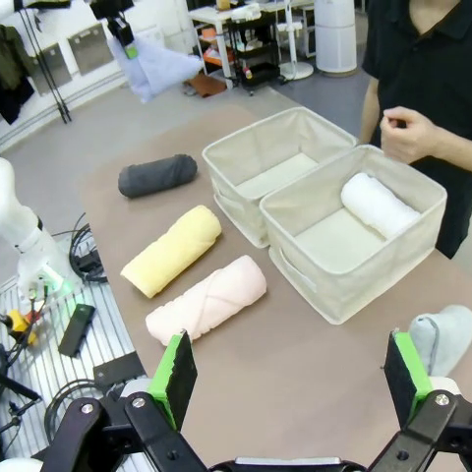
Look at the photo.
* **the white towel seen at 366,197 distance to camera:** 70 centimeters
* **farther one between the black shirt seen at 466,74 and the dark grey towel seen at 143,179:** the dark grey towel
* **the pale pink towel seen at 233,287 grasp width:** 8 centimeters
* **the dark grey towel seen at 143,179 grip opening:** 8 centimeters
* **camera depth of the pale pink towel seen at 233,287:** 60 centimeters
